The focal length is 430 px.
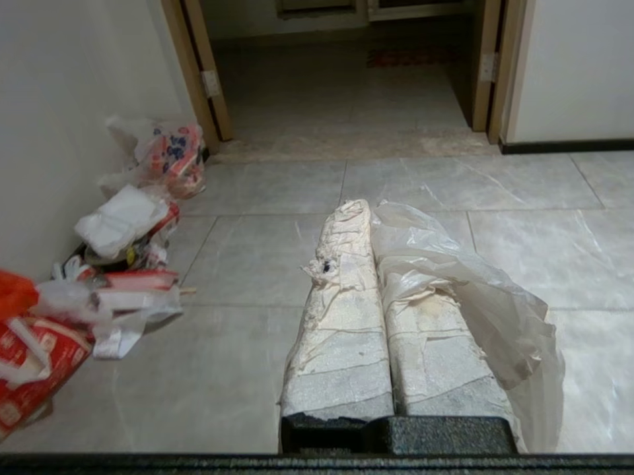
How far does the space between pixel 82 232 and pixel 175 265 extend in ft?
0.883

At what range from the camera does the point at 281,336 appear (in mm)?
1001

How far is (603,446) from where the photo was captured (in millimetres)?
707

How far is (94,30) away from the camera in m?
1.382

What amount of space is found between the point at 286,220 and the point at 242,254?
0.638 ft

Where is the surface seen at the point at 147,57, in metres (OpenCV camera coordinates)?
(-0.594, -0.630, 1.514)

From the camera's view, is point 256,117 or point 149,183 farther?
point 256,117

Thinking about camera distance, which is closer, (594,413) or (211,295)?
(594,413)

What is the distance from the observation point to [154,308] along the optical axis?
105.4cm

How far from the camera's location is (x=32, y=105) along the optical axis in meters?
1.156

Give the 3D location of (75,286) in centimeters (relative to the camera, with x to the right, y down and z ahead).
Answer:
(-60.1, 12.3, 108.1)

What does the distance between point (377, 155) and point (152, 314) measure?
1.011 m

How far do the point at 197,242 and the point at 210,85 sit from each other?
74.7 cm

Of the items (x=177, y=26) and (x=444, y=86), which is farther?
(x=444, y=86)

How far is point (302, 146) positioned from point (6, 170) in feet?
3.372

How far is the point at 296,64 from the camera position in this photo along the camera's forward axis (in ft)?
9.153

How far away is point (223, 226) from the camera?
4.574ft

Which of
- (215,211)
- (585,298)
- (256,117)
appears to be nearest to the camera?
(585,298)

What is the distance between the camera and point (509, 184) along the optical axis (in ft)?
4.539

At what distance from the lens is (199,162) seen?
5.204ft

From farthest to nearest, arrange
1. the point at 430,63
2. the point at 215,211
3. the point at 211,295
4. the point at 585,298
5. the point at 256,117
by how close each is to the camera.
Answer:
the point at 430,63 → the point at 256,117 → the point at 215,211 → the point at 211,295 → the point at 585,298

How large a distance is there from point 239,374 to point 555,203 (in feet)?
3.424

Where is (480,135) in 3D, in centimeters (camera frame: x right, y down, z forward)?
(65.4, -40.9, 168.4)
